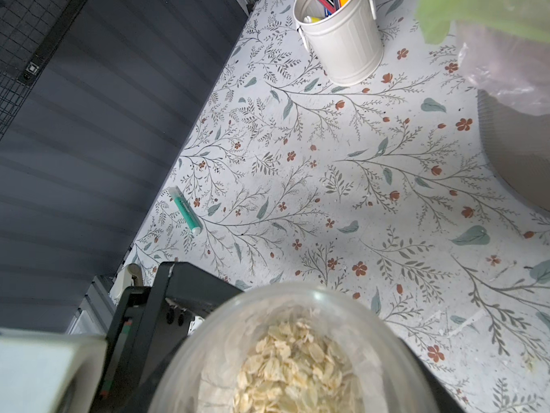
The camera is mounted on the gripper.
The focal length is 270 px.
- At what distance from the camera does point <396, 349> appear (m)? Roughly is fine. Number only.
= 0.08
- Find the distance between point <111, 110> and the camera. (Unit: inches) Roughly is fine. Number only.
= 22
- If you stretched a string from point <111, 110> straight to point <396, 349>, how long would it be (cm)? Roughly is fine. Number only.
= 62
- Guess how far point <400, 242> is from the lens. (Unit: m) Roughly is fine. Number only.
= 0.30
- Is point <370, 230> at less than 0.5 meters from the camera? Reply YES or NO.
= YES
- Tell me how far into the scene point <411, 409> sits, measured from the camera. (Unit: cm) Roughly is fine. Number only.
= 7
